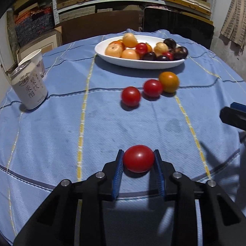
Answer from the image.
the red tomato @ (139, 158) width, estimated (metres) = 0.030
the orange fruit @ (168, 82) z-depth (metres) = 0.176
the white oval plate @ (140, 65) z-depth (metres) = 0.207
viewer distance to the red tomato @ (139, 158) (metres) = 0.101
